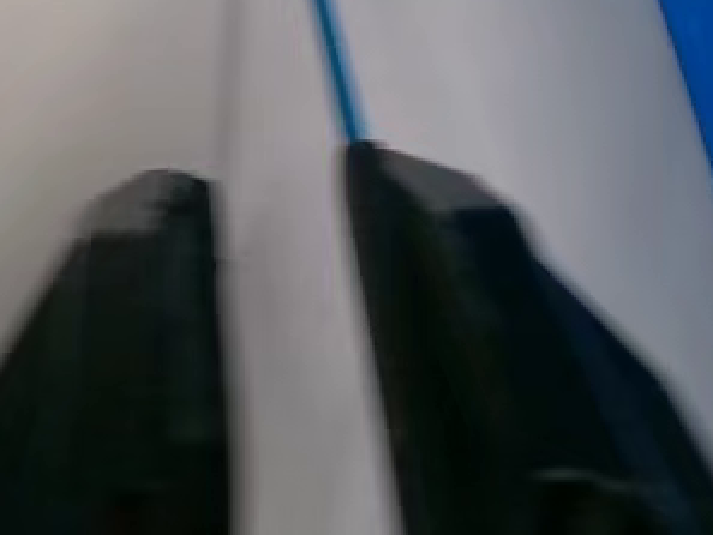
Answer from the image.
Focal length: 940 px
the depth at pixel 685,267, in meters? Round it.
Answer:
Approx. 0.13 meters.
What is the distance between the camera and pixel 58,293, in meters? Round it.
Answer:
Approx. 0.07 meters.
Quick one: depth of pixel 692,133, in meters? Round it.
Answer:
Approx. 0.14 meters.
